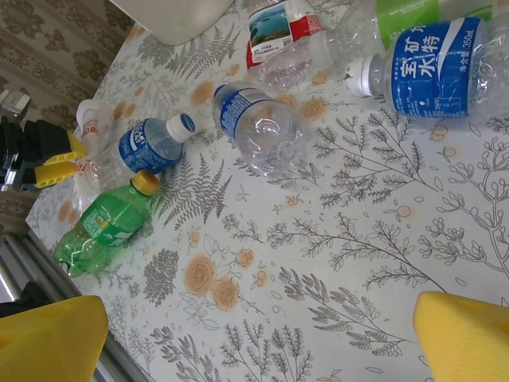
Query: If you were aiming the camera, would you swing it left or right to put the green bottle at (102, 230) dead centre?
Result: left
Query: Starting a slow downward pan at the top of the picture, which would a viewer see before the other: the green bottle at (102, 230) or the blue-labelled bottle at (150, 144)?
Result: the blue-labelled bottle
